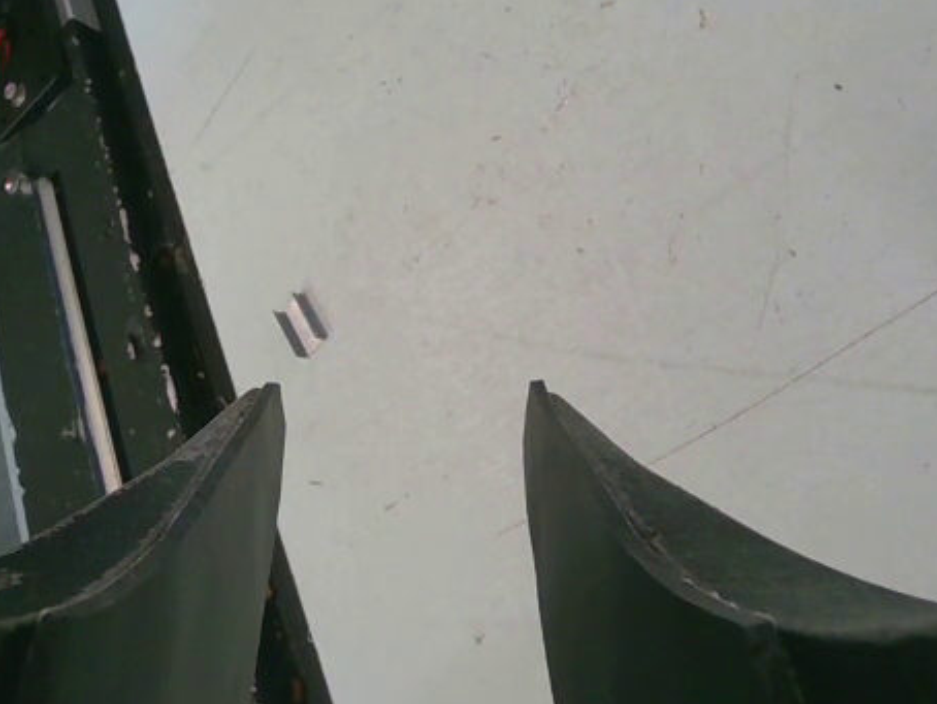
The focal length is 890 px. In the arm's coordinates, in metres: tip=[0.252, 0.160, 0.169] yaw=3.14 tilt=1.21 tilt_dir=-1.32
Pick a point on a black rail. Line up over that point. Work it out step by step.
Black rail: at (126, 290)
Spot straight below the gripper: (686, 466)
Gap right in the image ≈ -0.276 m
Gap up in the image ≈ 0.099 m
Image right, in the arm's axes = (cos(yaw), sin(yaw)) = (cos(3.14), sin(3.14)) = (-1.000, 0.002)
Image up, in the arm's axes = (-sin(yaw), cos(yaw)) = (-0.002, -1.000)
Move = gap right × image right + gap up × image up = -0.276 × (-1.000, 0.002) + 0.099 × (-0.002, -1.000) = (0.276, -0.100) m
Goal = tip + move = (0.252, 0.160) + (0.276, -0.100) = (0.528, 0.060) m
Distance to move = √(0.276² + (-0.100)²) = 0.294 m
Lined up before moving (within 0.02 m)? 0.294 ≥ 0.02, so no
